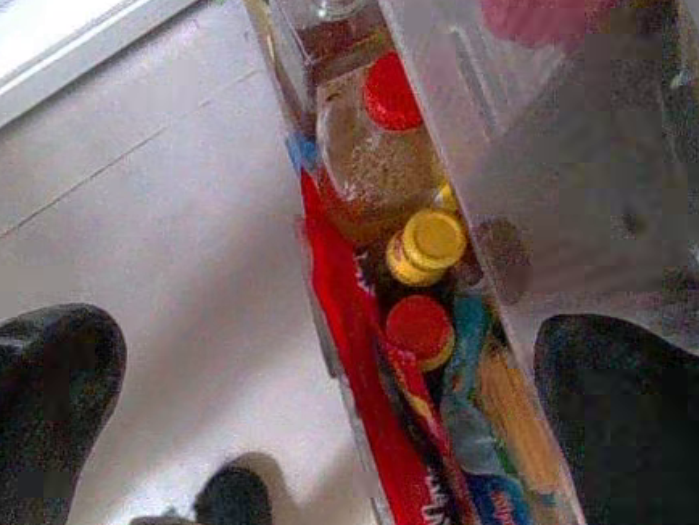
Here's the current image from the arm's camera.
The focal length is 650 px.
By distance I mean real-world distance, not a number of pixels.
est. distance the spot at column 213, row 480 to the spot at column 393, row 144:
43 centimeters
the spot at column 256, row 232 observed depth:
66 centimeters
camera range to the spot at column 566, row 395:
10 centimeters
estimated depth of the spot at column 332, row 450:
63 centimeters
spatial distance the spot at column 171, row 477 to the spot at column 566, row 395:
60 centimeters
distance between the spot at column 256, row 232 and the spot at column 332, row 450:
23 centimeters
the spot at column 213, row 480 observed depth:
62 centimeters
